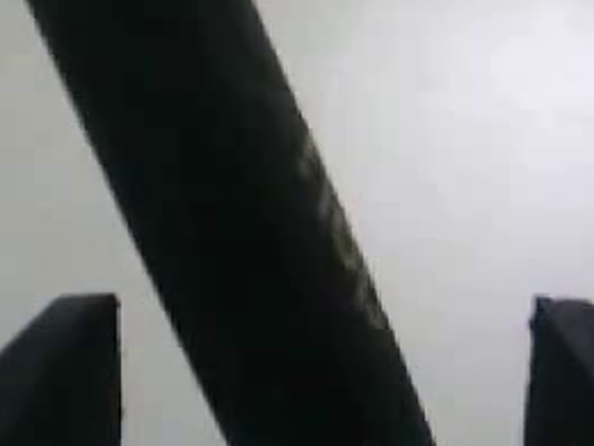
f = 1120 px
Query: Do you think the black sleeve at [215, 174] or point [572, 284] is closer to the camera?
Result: the black sleeve at [215, 174]
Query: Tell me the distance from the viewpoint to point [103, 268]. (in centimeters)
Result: around 36.9 cm
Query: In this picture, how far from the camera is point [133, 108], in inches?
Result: around 3.4 in
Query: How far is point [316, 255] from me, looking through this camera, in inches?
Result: around 3.6 in
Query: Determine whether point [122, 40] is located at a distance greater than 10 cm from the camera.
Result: no
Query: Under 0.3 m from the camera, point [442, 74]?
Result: no
